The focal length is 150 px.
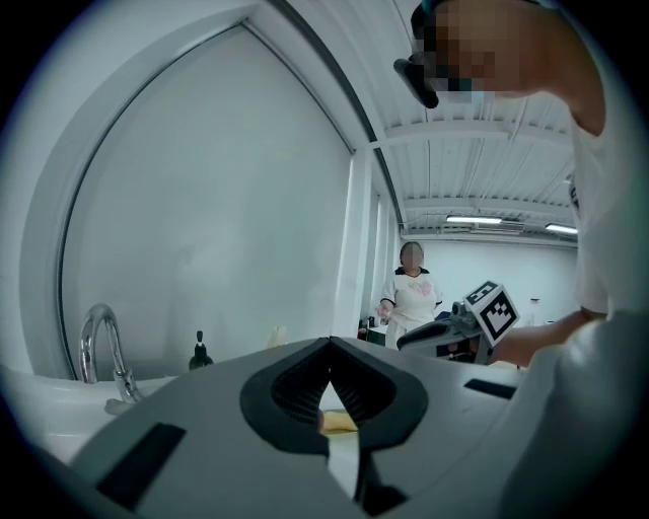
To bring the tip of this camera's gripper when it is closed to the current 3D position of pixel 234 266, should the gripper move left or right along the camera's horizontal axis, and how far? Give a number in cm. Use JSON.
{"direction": "left", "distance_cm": 38.1}

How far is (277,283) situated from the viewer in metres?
0.777

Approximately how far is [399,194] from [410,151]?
820 millimetres

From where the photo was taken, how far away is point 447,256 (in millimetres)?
3382

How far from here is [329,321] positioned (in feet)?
4.110

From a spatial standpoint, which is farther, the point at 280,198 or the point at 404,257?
the point at 404,257

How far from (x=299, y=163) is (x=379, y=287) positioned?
6.643 feet

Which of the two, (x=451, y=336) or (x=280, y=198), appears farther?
(x=280, y=198)

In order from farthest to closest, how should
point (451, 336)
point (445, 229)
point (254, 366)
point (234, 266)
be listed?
point (445, 229), point (234, 266), point (451, 336), point (254, 366)

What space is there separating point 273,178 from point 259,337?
0.803 m

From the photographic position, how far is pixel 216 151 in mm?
452

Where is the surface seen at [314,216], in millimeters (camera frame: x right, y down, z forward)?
(-74, -304, 1031)

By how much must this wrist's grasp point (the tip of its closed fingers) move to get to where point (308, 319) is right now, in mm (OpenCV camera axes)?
(-124, 361, 908)

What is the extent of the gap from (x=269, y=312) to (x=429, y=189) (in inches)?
122.25

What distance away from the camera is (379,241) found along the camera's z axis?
2288mm

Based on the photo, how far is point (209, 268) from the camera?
0.486 meters

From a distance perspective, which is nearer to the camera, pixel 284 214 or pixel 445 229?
pixel 284 214

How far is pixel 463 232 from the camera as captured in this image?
9.952 feet

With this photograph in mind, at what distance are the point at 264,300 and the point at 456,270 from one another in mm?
4438

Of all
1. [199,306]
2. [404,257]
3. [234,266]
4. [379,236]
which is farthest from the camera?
[379,236]

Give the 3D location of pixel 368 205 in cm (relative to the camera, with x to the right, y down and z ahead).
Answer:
(43.7, -56.1, 147.3)

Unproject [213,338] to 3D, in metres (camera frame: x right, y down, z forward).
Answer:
(-0.442, 0.307, 0.486)

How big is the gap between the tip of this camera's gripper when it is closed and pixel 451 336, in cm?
19.9

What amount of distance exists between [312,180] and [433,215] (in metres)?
3.458

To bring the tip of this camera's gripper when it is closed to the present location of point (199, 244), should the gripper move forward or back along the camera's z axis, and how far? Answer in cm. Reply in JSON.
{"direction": "forward", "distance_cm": 34.2}

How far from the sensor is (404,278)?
118.3 cm

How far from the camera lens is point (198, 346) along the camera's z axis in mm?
254
